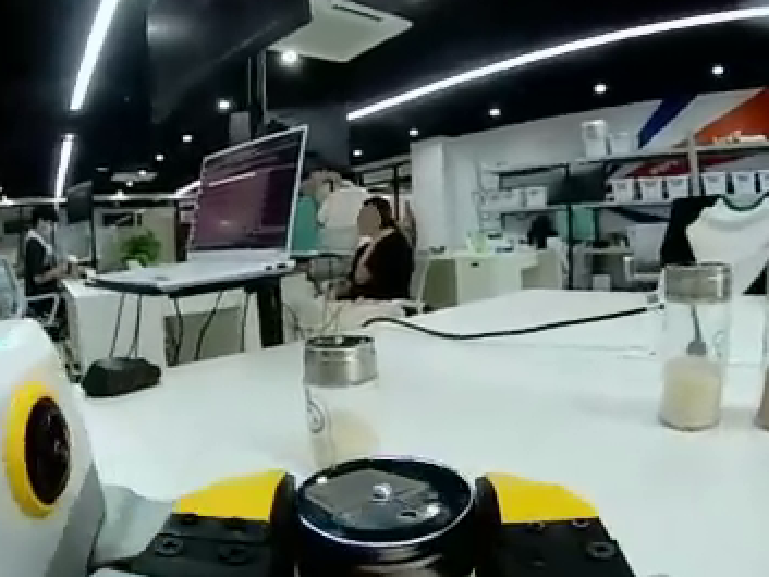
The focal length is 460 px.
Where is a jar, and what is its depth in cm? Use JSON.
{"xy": [338, 371], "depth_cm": 26.0}
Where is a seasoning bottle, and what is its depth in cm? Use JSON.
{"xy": [698, 292], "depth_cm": 27.0}
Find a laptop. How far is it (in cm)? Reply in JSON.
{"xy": [242, 229], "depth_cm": 83.9}
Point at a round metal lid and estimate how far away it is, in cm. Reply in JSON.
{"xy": [369, 501], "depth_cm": 9.7}
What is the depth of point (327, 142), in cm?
208.1
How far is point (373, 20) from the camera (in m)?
2.96
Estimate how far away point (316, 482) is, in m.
0.11
